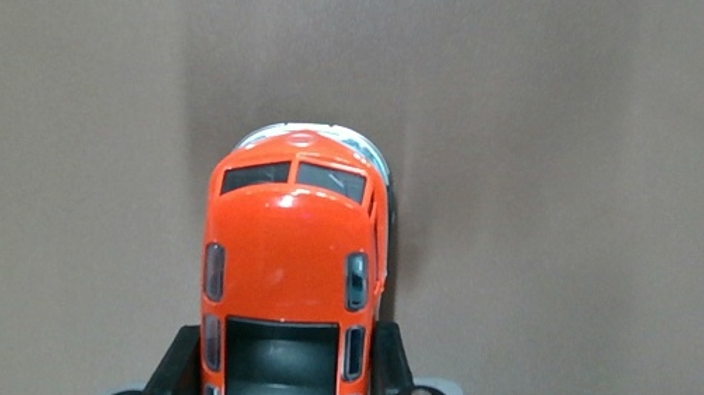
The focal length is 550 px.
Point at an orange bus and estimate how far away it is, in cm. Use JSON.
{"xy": [299, 196], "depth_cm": 12.8}
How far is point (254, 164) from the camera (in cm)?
13.3
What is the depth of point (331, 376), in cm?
13.1
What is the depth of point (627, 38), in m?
0.159
